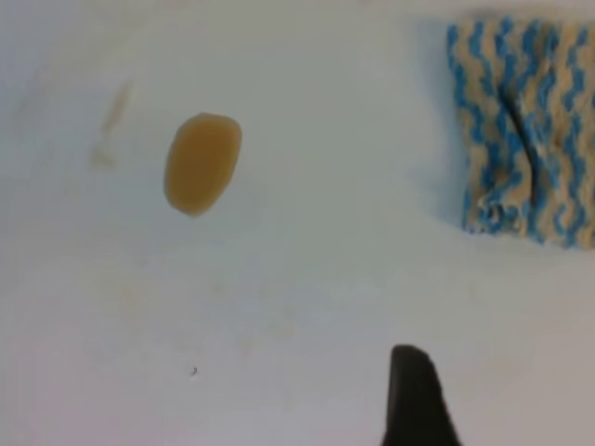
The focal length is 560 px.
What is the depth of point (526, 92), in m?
0.286
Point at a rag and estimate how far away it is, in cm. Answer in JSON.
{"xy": [522, 125], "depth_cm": 28.6}
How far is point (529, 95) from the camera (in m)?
0.286
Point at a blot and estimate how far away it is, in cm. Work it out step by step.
Location: (202, 163)
Opposite edges: (184, 212), (217, 114)
Span in pixels = √((217 − 184)² + (212 − 114)²) = 103 px
True span ≈ 6.4 cm
Distance from the camera = focal length × true span / span in pixels = 560 × 6.4 / 103 = 34.8 cm
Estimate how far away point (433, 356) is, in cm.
29.7
